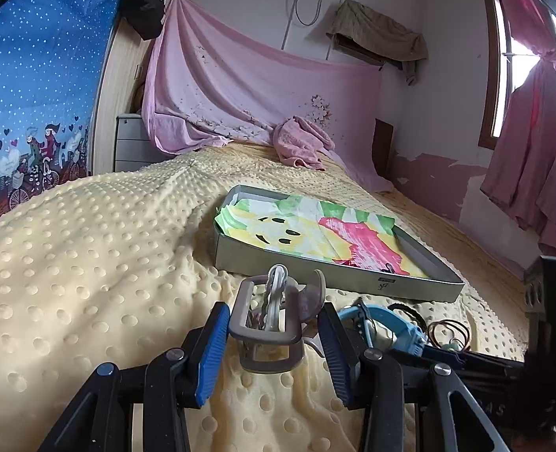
**From where the camera is, is pixel (x=413, y=381) the more distant one compared to pixel (x=348, y=146)?
a. Yes
b. No**
b. No

**From where the camera is, is pixel (x=293, y=176) the more distant one compared to pixel (x=469, y=312)?
a. No
b. Yes**
b. Yes

**From where the camera is, is pixel (x=300, y=422) the more distant one compared to pixel (x=391, y=183)?
a. Yes
b. No**
b. No

**So how far away from us is pixel (x=315, y=122) in this picture?
a. 2782 mm
b. 1595 mm**
b. 1595 mm

